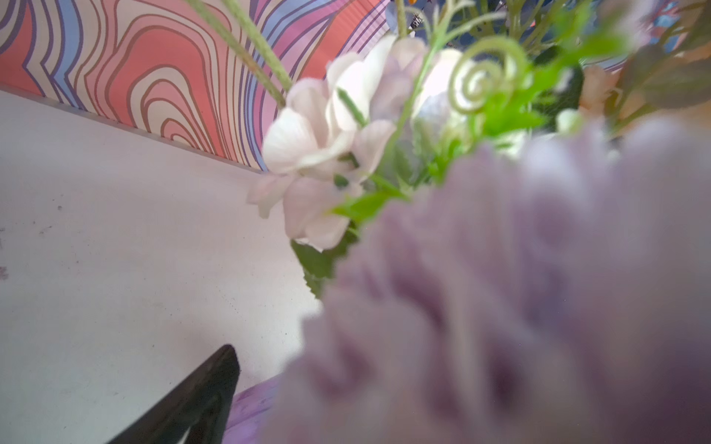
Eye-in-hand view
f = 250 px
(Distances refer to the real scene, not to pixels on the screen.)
distance from the point at x=365, y=19 to the point at x=67, y=53 is roughly 0.443 m
Depth comparison of the point at x=92, y=353 and the point at x=67, y=53: the farther is the point at x=67, y=53.
The point at x=132, y=136 has a depth from the camera of 0.386 m.
Along the optical axis, the point at x=365, y=19 is offset behind the point at x=130, y=25 by 0.106 m.
The distance between the camera and the point at x=341, y=32 comes out to 0.446 m.
The point at x=89, y=76 is at a depth of 0.359 m.
